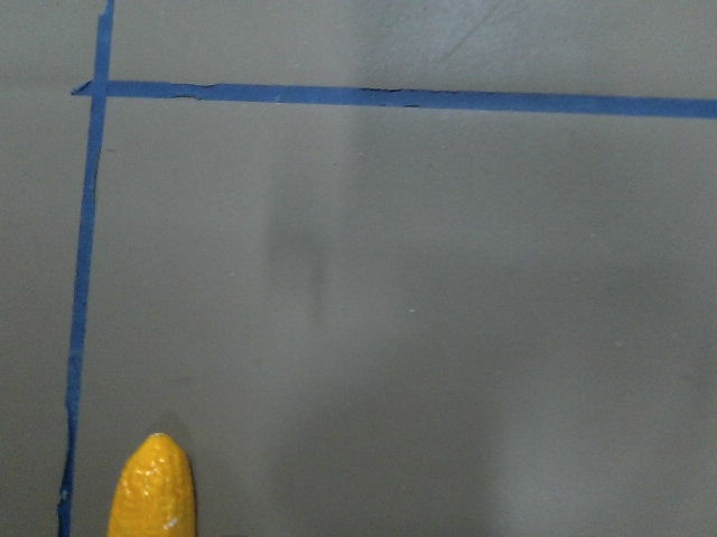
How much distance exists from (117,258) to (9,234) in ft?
0.248

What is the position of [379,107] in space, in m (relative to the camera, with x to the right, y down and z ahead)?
(0.011, -0.090, 0.292)

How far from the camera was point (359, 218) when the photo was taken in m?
0.293

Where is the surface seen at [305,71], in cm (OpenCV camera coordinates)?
(-3.1, -11.3, 29.9)

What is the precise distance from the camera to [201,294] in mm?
306

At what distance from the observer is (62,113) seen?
32.1cm

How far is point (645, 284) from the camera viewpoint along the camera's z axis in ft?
0.889

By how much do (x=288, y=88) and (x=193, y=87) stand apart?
59 mm

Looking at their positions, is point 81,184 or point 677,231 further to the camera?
point 81,184

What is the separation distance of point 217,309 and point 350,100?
0.470 ft

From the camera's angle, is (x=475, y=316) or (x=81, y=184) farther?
(x=81, y=184)

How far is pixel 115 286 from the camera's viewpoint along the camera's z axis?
314 millimetres

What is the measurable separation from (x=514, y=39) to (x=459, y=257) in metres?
0.123

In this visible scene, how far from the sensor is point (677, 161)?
26.9 cm

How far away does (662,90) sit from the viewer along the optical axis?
0.889ft

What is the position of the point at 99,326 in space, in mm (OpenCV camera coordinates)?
(-159, 36, 315)

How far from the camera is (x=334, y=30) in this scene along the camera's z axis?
0.297 meters

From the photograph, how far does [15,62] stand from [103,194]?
0.348ft

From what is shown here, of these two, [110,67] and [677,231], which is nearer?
[677,231]

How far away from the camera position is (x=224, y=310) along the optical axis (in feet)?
0.996

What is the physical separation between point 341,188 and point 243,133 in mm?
67
